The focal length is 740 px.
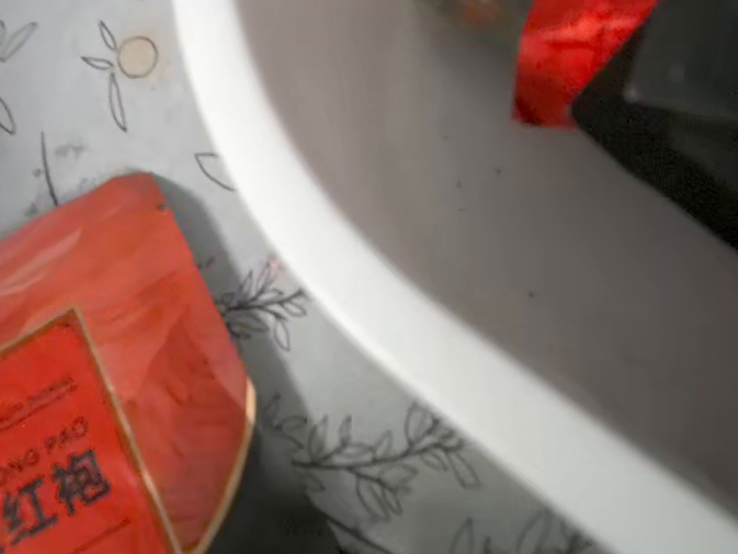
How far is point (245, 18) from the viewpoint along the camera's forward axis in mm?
61

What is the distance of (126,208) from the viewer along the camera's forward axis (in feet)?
0.390

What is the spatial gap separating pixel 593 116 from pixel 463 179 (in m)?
0.041

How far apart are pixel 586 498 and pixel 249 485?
0.068 meters

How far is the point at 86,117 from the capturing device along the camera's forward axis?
13.4 cm

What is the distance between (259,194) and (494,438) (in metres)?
0.024

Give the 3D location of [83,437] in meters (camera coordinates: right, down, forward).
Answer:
(-0.044, 0.023, 0.110)

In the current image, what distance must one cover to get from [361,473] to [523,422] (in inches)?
2.72

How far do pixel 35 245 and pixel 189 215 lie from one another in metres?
0.027

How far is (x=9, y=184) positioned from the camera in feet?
0.441

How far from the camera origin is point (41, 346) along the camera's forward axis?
11.3cm

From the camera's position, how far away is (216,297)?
0.125m

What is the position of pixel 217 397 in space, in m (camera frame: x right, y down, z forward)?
(-0.024, 0.017, 0.112)

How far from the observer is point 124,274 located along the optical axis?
0.378 feet

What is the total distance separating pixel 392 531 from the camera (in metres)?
0.116

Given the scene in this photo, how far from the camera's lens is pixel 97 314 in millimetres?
114

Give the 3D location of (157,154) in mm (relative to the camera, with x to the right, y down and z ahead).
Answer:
(-40, -21, 131)
